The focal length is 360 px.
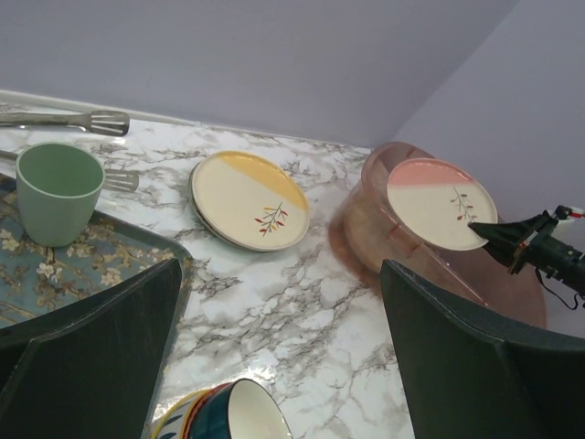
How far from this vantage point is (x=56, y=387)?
0.074 metres

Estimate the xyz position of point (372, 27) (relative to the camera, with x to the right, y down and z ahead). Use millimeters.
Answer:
(147, -371, 673)

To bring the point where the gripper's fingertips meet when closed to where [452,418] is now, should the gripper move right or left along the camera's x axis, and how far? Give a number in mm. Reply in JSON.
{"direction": "right", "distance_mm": 43}

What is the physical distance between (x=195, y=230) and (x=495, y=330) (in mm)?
503

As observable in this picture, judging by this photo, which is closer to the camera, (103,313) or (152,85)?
(103,313)

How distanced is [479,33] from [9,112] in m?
0.907

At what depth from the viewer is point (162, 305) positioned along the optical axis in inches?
5.13

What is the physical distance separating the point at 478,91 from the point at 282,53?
1.609 ft

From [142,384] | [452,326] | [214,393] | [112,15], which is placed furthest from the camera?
[112,15]

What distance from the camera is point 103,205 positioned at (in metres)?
0.487

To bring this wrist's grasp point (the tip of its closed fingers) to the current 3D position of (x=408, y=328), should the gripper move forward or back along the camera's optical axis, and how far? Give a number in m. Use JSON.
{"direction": "back", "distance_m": 0.033}

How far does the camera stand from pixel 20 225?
410 millimetres

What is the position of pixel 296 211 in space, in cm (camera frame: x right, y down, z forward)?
(0.3, -2.1, 62.8)

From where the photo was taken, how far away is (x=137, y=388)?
0.362 feet

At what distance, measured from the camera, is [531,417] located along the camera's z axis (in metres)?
0.059

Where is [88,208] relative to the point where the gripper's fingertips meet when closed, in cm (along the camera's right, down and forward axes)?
(-21.7, -3.5, 23.4)

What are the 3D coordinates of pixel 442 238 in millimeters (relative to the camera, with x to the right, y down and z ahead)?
(253, 25, 610)

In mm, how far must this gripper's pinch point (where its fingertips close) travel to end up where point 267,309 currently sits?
392

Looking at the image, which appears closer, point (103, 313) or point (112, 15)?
point (103, 313)

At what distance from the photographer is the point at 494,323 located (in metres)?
0.082

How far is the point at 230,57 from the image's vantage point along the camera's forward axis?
2.010ft

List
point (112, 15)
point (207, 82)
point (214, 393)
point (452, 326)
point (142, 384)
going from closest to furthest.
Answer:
point (452, 326) → point (142, 384) → point (214, 393) → point (112, 15) → point (207, 82)

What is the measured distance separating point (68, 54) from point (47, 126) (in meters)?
0.108

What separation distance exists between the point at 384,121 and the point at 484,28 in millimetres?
292

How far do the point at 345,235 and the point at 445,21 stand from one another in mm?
486

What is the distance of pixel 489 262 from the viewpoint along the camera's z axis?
2.407 ft

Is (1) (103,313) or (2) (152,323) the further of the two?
(2) (152,323)
